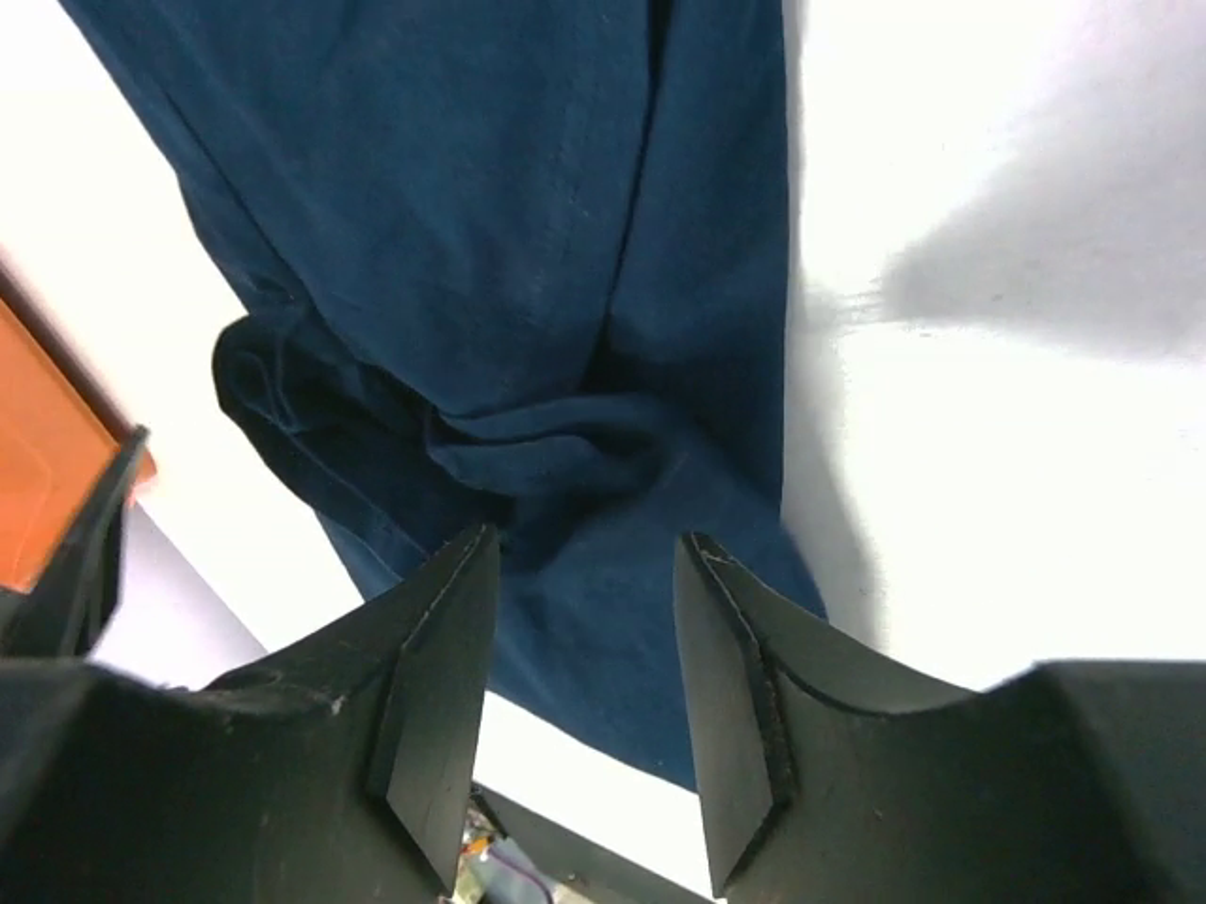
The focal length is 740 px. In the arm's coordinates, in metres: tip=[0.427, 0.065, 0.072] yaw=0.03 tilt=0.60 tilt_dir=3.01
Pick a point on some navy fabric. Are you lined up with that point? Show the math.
Navy fabric: at (492, 221)
Where the gripper would land if lowered vertically: (724, 382)
Gap right in the picture ~ -0.062 m
Gap up in the picture ~ 0.030 m
Picture right, in the arm's axes = (cos(yaw), sin(yaw)) = (cos(0.03), sin(0.03)) = (1.000, 0.030)
Picture up, in the arm's axes = (-sin(yaw), cos(yaw)) = (-0.030, 1.000)
Move = gap right * picture right + gap up * picture up = -0.062 * (1.000, 0.030) + 0.030 * (-0.030, 1.000) = (-0.063, 0.028) m
New position = tip + move = (0.427, 0.065) + (-0.063, 0.028) = (0.364, 0.093) m
Length of the move = sqrt((-0.063)**2 + 0.028**2) = 0.069 m
Lined up (within 0.02 m)? 0.069 >= 0.02, so no
